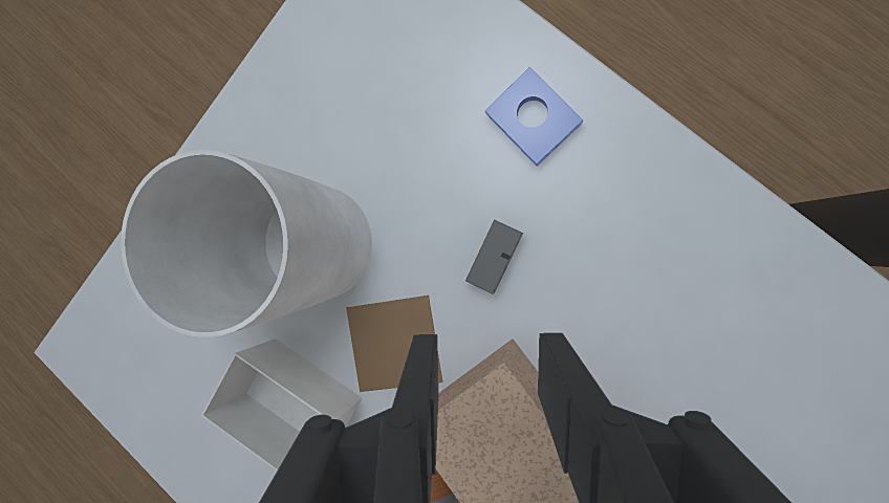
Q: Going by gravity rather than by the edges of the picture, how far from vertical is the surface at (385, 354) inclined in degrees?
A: 90
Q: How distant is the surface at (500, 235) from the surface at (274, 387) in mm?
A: 275
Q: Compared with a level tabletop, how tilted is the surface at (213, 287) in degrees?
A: 89
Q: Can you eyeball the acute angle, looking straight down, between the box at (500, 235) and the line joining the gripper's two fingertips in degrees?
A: 64
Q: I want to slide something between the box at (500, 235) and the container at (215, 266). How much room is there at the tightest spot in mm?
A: 96
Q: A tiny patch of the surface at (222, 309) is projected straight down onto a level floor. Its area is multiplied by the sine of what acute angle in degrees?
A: 1
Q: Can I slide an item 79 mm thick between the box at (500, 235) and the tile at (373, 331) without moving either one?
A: no
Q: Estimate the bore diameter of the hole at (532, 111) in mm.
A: 27
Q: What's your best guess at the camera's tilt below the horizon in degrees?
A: 79
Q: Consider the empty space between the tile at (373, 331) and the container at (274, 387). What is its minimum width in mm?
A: 4
